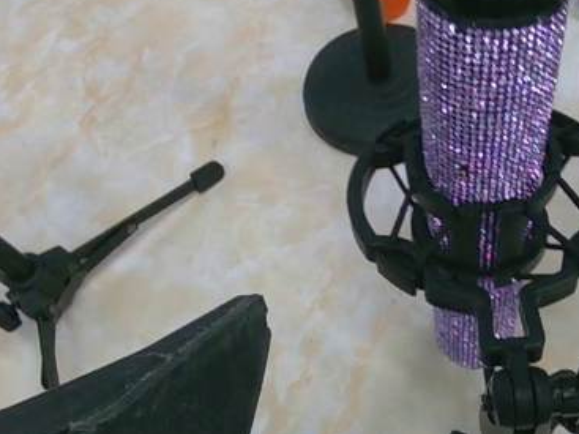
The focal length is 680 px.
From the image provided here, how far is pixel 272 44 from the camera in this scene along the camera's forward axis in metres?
0.527

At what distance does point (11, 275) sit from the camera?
1.342 ft

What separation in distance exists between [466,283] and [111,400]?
0.142 m

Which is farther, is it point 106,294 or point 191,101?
point 191,101

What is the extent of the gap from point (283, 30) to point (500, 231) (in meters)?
0.365

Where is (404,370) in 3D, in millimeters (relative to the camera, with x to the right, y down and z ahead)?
(65, 86, 380)

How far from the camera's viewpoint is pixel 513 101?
0.176m

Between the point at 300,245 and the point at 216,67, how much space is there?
0.168 meters

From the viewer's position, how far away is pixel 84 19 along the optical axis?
1.911 ft

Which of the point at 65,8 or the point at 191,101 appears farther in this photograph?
the point at 65,8

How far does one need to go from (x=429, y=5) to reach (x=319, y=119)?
29.5cm

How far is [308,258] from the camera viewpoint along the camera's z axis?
0.430 meters

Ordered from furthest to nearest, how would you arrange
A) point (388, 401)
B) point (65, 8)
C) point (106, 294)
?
1. point (65, 8)
2. point (106, 294)
3. point (388, 401)

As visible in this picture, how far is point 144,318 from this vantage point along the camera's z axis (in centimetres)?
43.7

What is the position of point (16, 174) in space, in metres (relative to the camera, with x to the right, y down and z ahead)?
(-0.180, -0.029, 0.517)

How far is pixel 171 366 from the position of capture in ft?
0.356

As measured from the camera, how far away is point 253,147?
483 mm

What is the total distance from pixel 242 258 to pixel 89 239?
0.088 m

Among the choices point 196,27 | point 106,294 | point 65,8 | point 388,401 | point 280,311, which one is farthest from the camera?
point 65,8

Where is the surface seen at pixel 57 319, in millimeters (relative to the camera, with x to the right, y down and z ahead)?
(-131, 60, 438)

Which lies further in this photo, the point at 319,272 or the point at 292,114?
the point at 292,114

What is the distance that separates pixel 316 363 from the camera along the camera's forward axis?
39.5 cm

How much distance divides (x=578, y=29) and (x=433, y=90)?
347 millimetres
